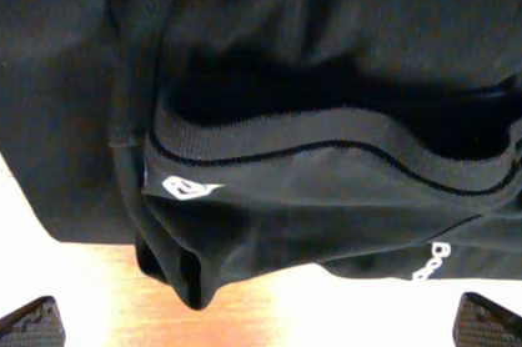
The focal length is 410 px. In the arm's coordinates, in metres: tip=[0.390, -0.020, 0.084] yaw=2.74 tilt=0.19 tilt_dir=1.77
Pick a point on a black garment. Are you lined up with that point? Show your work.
Black garment: at (401, 95)
Where the gripper would land: (243, 182)
Error right in the image ≈ 0.065 m
Error up in the image ≈ 0.017 m
Image right, in the arm's axes = (cos(yaw), sin(yaw)) = (cos(2.74), sin(2.74)) = (-0.920, 0.391)
Image up, in the arm's axes = (-sin(yaw), cos(yaw)) = (-0.391, -0.920)
Move = error right * image right + error up * image up = 0.065 * (-0.920, 0.391) + 0.017 * (-0.391, -0.920) = (-0.066, 0.010) m
Target = tip + move = (0.390, -0.020) + (-0.066, 0.010) = (0.324, -0.010) m
Length of the move = sqrt((-0.066)^2 + 0.010^2) = 0.067 m
Lined up (within 0.02 m)? 0.067 >= 0.02, so no
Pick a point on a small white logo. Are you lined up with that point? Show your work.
Small white logo: at (187, 190)
Where the gripper would land: (243, 182)
Error right in the image ≈ -0.020 m
Error up in the image ≈ -0.009 m
Image right, in the arm's axes = (cos(yaw), sin(yaw)) = (cos(2.74), sin(2.74)) = (-0.920, 0.391)
Image up, in the arm's axes = (-sin(yaw), cos(yaw)) = (-0.391, -0.920)
Move = error right * image right + error up * image up = -0.020 * (-0.920, 0.391) + (-0.009) * (-0.391, -0.920) = (0.022, 0.000) m
Target = tip + move = (0.390, -0.020) + (0.022, 0.000) = (0.412, -0.020) m
Length of the move = sqrt(0.022^2 + 0.000^2) = 0.022 m
Lined up (within 0.02 m)? 0.022 >= 0.02, so no
